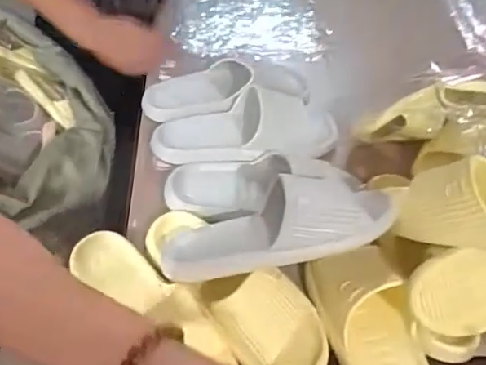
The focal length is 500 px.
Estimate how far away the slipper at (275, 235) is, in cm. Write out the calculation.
Opposite edges: (161, 251), (396, 206)
Actual size across the view ≈ 27.2 cm
Size in pixels = sqrt((396 - 161)^2 + (251 - 206)^2) = 239 px
Distance = focal length * actual size / size in pixels = 500 * 27.2 / 239 = 56.9 cm
